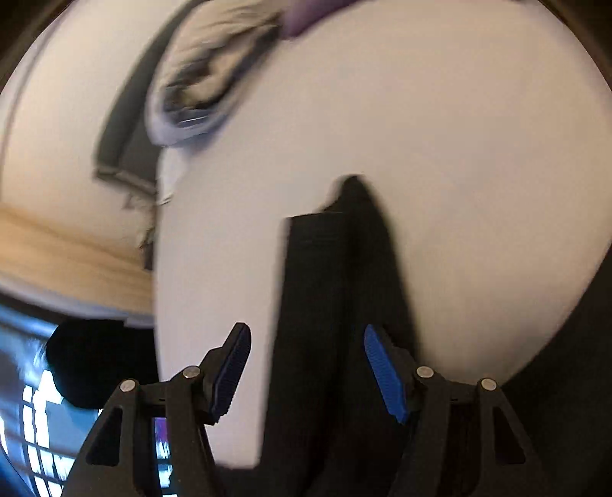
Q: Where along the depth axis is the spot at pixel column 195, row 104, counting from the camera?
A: roughly 22.7 inches
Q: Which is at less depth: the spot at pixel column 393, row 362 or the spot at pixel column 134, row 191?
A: the spot at pixel column 393, row 362
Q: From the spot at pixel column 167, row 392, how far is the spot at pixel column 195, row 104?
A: roughly 32.2 inches
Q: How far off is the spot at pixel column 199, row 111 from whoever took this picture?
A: roughly 23.2 inches
